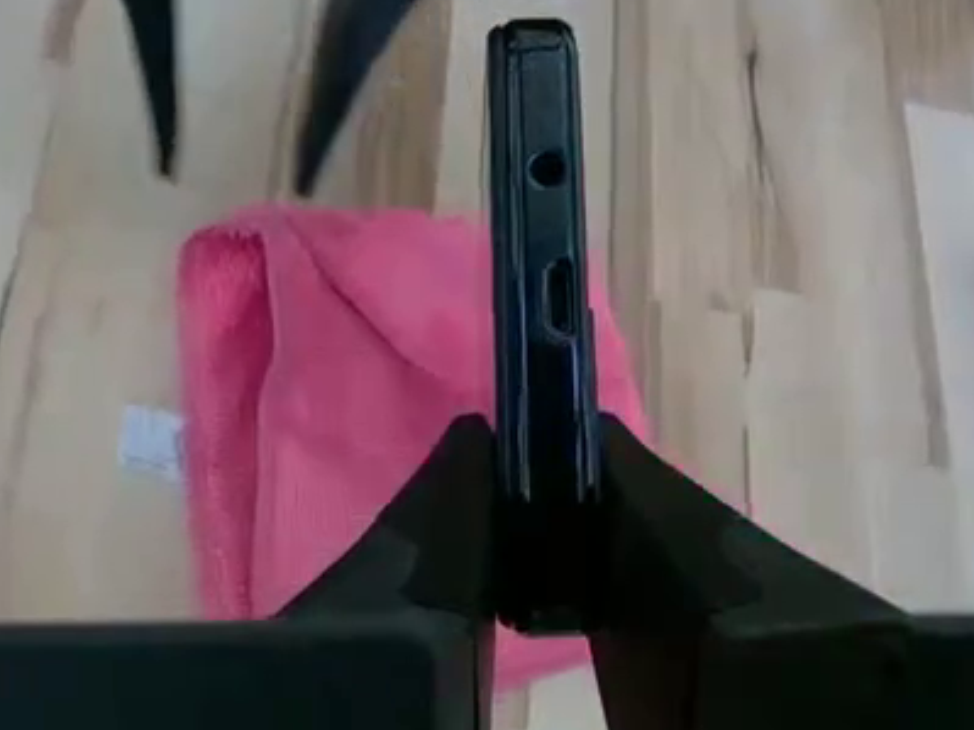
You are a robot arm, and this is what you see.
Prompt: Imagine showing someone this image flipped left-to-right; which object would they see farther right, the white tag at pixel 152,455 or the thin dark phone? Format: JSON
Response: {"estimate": "the white tag"}

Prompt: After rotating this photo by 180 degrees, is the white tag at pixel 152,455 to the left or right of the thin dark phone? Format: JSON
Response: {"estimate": "right"}

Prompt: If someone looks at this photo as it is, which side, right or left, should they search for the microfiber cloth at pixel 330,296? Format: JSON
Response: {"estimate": "left"}

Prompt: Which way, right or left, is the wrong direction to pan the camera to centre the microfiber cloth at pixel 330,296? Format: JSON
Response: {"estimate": "right"}

